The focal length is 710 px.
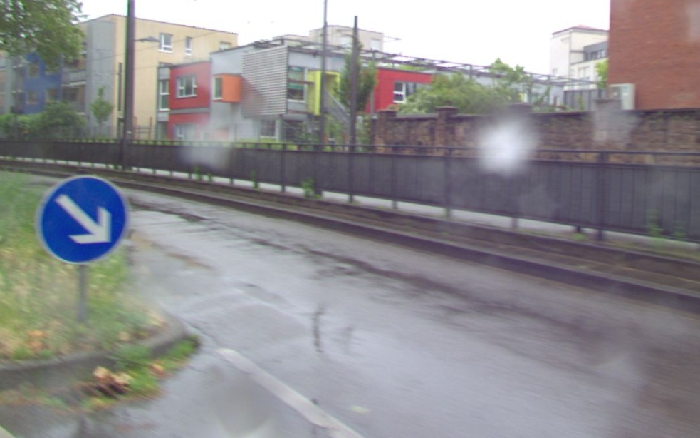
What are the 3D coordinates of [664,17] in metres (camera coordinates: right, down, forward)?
(11.52, -7.14, 24.32)

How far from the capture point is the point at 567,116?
796 inches

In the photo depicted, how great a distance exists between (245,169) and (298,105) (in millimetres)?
30591

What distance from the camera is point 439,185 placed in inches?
403

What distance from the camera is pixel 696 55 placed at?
76.5 feet

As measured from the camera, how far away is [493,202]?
365 inches

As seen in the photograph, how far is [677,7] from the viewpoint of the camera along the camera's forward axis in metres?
23.8

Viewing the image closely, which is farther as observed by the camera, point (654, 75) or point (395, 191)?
point (654, 75)

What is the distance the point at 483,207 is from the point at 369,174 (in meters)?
3.32

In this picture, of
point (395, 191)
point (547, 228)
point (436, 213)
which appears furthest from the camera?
point (395, 191)

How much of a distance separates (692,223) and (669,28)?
20.4 metres

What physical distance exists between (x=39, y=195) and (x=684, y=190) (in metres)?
8.12

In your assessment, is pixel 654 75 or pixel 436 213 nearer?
pixel 436 213

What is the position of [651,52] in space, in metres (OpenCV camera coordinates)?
(11.18, -5.97, 24.80)

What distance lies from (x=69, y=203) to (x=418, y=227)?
13.4 ft

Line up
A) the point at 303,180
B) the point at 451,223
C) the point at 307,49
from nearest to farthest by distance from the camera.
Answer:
1. the point at 451,223
2. the point at 303,180
3. the point at 307,49

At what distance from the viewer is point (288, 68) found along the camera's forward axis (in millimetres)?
42593

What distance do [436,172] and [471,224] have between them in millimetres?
1712

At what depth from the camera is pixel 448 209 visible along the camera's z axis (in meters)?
9.88

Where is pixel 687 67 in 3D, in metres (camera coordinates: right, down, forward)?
(12.04, -5.21, 23.69)

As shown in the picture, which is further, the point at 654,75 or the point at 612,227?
the point at 654,75

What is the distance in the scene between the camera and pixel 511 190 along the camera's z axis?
891 cm

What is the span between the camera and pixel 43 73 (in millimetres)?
77213
